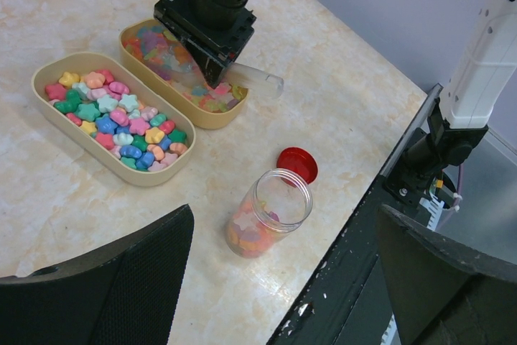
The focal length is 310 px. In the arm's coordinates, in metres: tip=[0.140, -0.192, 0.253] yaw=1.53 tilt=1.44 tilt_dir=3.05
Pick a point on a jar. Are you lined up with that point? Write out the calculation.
Jar: pixel (275, 208)
Spot straight below the gripper: (205, 300)
Error right in the picture ≈ 0.043 m
Error up in the picture ≈ 0.072 m
Picture right, in the arm's axes = (cos(yaw), sin(yaw)) = (cos(1.53), sin(1.53)) = (0.041, 0.999)
Picture up, in the arm's axes = (-sin(yaw), cos(yaw)) = (-0.999, 0.041)
Move = error right × picture right + error up × picture up = 0.043 × (0.041, 0.999) + 0.072 × (-0.999, 0.041) = (-0.070, 0.046) m
Goal = tip + move = (0.140, -0.192) + (-0.070, 0.046) = (0.070, -0.146) m
Distance to move = √((-0.070)² + 0.046²) = 0.084 m
Lined up (within 0.02 m)? 0.084 ≥ 0.02, so no
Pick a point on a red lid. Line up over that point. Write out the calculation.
Red lid: pixel (296, 161)
Spot straight below the gripper: (205, 300)
Error right in the picture ≈ 0.112 m
Error up in the picture ≈ 0.208 m
Picture right, in the arm's axes = (cos(yaw), sin(yaw)) = (cos(1.53), sin(1.53)) = (0.041, 0.999)
Picture up, in the arm's axes = (-sin(yaw), cos(yaw)) = (-0.999, 0.041)
Move = error right × picture right + error up × picture up = 0.112 × (0.041, 0.999) + 0.208 × (-0.999, 0.041) = (-0.203, 0.120) m
Goal = tip + move = (0.140, -0.192) + (-0.203, 0.120) = (-0.063, -0.072) m
Distance to move = √((-0.203)² + 0.120²) = 0.236 m
Lined up to begin with (within 0.02 m)? 0.236 ≥ 0.02, so no
